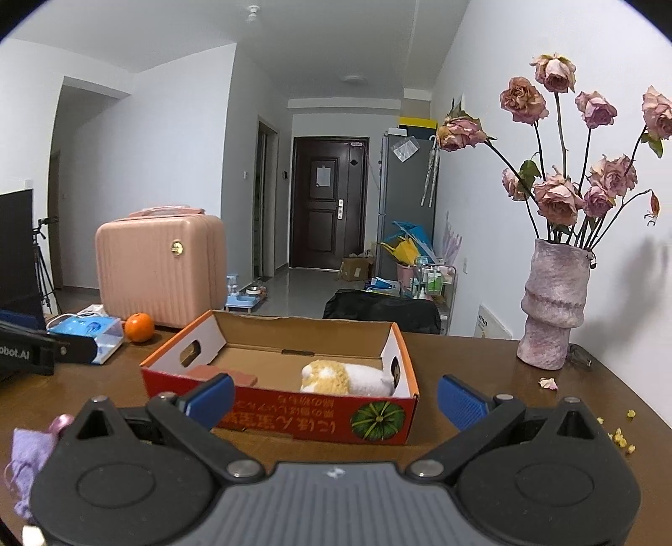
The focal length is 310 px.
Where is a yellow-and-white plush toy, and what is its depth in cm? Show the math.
Location: (323, 376)
Endpoints: (302, 375), (393, 383)
Span in the image = sqrt((393 - 302)**2 + (383 - 375)**2) = 91 px
Actual span ~ 11.7 cm
Distance from the camera = focal length * actual span / span in the image = 310 * 11.7 / 91 = 39.9 cm
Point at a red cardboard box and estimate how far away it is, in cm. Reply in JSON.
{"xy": [267, 347], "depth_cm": 54.5}
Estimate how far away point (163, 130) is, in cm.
244.3
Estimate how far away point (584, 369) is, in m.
0.485
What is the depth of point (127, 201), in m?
2.693
